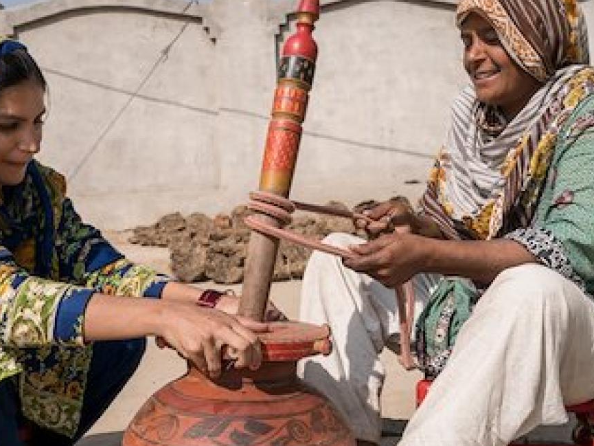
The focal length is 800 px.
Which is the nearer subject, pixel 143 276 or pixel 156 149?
pixel 143 276

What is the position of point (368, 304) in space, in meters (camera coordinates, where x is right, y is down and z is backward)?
(0.26, 0.29, -2.90)

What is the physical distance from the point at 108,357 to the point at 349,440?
47.8 inches

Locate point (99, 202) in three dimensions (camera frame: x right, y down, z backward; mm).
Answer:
(-3087, -321, -12458)

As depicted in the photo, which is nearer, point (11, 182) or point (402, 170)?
point (11, 182)

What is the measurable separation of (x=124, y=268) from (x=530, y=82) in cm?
160

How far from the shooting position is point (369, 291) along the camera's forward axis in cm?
293

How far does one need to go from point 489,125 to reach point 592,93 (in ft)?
1.57

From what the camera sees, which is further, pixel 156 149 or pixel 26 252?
pixel 156 149

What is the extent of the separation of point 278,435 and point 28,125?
1356 millimetres

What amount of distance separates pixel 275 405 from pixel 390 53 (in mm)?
11071

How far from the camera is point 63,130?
12.5 meters

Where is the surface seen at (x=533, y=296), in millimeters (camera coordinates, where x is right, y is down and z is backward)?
(635, 198, -2184)

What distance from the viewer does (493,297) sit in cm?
224

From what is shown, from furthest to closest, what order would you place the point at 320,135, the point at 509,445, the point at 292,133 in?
the point at 320,135, the point at 509,445, the point at 292,133

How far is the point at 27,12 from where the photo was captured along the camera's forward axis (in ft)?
41.0

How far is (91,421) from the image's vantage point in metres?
3.10

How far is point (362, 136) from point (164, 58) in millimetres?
3346

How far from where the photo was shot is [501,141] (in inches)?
113

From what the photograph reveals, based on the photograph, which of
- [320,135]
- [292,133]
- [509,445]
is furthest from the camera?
[320,135]

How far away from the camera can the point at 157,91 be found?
41.6 ft

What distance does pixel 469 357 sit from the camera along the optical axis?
2.19 metres

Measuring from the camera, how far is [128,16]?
1265cm
